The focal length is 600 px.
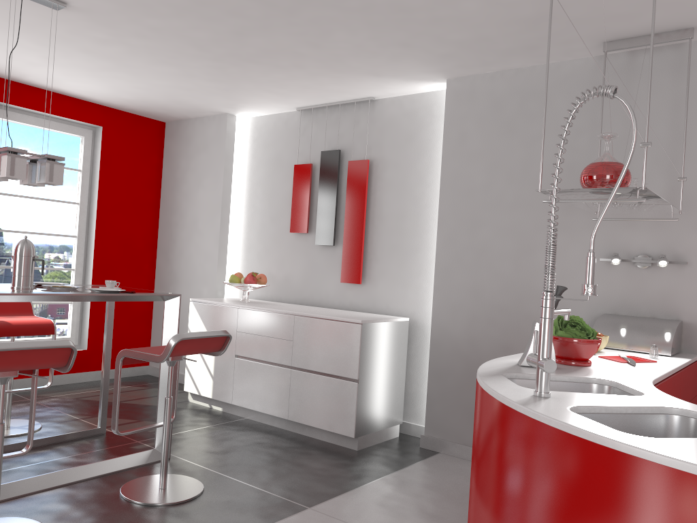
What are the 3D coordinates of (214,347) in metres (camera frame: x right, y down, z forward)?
(-0.71, 0.45, 3.18)

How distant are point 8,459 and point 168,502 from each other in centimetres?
117

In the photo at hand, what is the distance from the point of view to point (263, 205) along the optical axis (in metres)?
5.61

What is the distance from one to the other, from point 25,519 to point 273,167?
11.8 feet

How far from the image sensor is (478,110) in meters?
4.10

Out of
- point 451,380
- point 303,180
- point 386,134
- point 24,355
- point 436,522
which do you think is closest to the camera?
point 24,355

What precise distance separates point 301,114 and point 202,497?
3406mm

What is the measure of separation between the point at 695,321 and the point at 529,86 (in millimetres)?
1736

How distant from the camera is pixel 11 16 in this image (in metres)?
3.62

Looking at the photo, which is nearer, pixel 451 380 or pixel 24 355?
pixel 24 355

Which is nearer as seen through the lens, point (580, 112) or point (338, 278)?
point (580, 112)

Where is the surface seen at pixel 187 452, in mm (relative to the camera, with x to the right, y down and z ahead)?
(-1014, 1202, 3801)

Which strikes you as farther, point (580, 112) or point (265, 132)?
point (265, 132)

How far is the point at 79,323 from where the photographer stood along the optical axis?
5.70 meters

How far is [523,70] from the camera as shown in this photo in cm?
392

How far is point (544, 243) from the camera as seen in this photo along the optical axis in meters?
3.79

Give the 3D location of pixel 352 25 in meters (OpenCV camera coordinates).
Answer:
(0.02, -1.34, 3.43)

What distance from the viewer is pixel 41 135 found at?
5366mm

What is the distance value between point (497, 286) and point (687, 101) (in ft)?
4.95

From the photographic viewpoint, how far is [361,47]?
12.3 ft

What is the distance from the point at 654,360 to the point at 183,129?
15.8ft

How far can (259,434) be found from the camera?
14.1 ft

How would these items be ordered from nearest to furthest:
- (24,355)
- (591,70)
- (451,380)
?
(24,355) → (591,70) → (451,380)
